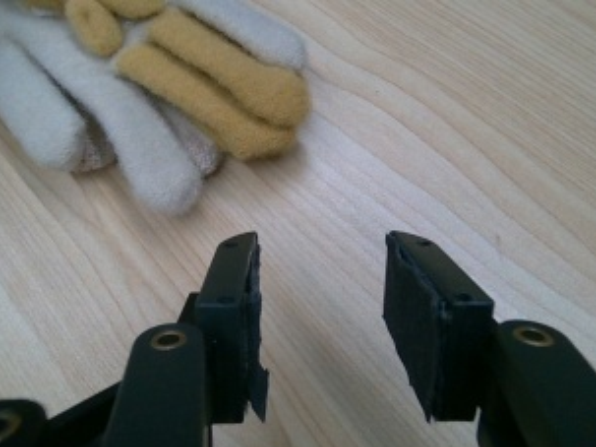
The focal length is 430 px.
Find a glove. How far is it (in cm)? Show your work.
Location: (85, 121)
Endpoints: (26, 151), (98, 57)
Apparent size = sqrt((98 - 26)**2 + (151 - 57)**2) = 118 px
Real size ~ 4.2 cm
Distance = focal length * real size / apparent size = 430 * 4.2 / 118 = 15.3 cm
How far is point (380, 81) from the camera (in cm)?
17.9
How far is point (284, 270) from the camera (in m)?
0.15
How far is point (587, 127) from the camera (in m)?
0.17
